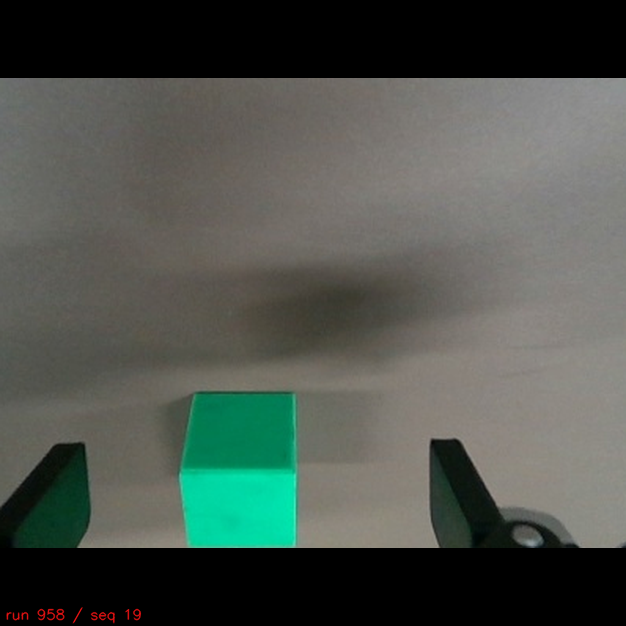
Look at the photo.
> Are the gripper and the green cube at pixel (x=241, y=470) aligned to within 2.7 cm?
yep
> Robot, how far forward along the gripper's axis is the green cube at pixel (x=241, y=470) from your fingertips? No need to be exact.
2 cm
